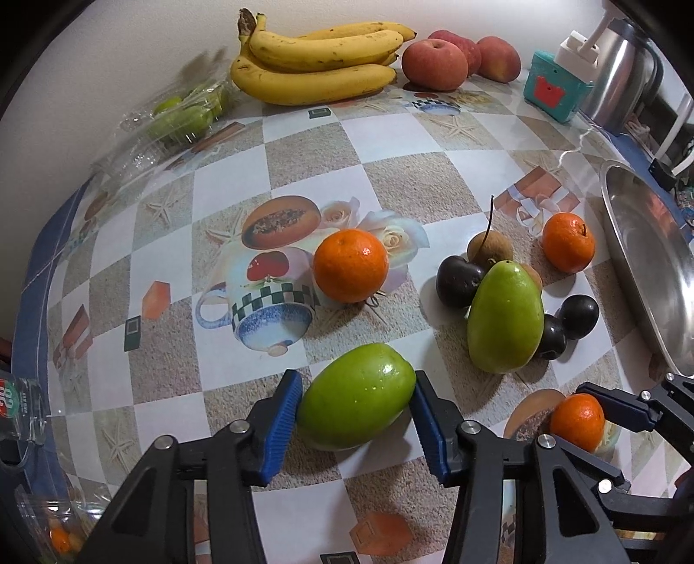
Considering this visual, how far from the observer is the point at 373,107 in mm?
199

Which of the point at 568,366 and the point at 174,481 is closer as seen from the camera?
the point at 174,481

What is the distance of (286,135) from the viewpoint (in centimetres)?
19.0

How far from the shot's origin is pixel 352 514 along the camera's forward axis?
0.105 meters

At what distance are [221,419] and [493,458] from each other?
5.17 inches

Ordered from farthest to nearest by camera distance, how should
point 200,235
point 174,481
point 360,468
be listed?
point 200,235
point 360,468
point 174,481

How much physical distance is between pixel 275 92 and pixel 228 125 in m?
0.065

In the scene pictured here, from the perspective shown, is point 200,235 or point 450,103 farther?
point 450,103

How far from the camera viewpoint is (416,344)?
0.133 metres

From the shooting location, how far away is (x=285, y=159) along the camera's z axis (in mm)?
179

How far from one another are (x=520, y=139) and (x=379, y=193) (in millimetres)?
170

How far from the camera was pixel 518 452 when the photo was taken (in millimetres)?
65

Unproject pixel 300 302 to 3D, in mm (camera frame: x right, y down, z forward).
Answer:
(-28, -2, 144)

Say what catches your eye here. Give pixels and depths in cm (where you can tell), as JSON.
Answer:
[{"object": "green mango-like fruit", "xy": [356, 397], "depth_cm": 9.4}, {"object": "metal kettle", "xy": [620, 74]}]

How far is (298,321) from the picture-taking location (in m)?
0.141

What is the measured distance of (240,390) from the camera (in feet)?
0.426

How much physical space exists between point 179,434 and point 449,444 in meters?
0.146

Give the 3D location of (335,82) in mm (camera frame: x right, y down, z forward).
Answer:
(-16, -212, 187)
